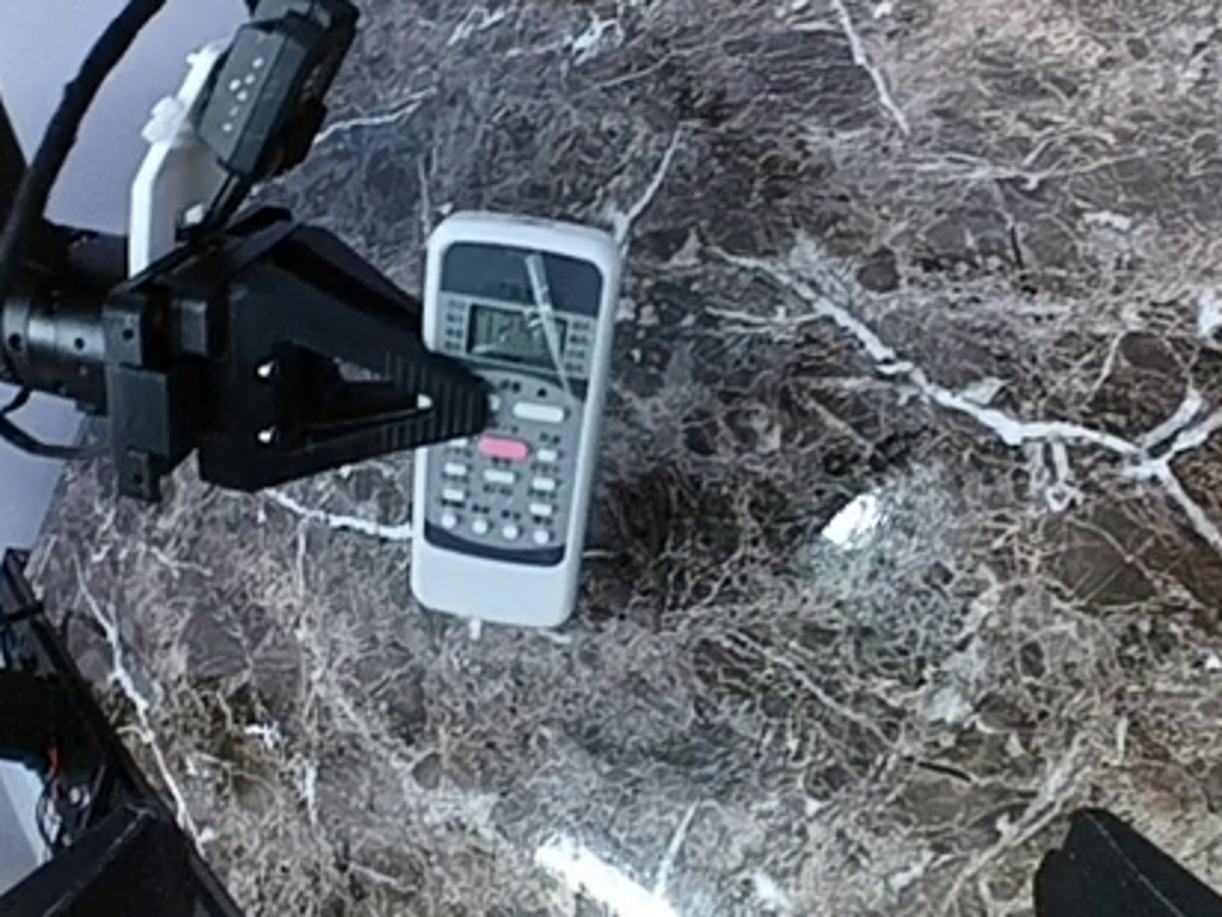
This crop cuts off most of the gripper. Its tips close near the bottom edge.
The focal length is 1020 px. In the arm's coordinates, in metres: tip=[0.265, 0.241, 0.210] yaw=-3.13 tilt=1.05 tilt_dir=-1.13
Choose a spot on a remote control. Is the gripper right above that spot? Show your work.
Remote control: at (520, 289)
Going straight down, the gripper lands at: (1056, 822)
Gap right in the image ≈ -0.105 m
Gap up in the image ≈ 0.152 m
Image right, in the arm's axes = (cos(yaw), sin(yaw)) = (cos(-3.13), sin(-3.13)) = (-1.000, -0.012)
Image up, in the arm's axes = (-sin(yaw), cos(yaw)) = (0.012, -1.000)
Move = gap right · image right + gap up · image up = -0.105 · (-1.000, -0.012) + 0.152 · (0.012, -1.000) = (0.107, -0.151) m
New position = tip + move = (0.265, 0.241) + (0.107, -0.151) = (0.372, 0.090) m
Distance to move = √(0.107² + (-0.151)²) = 0.185 m
Lined up (within 0.02 m)? 0.185 ≥ 0.02, so no
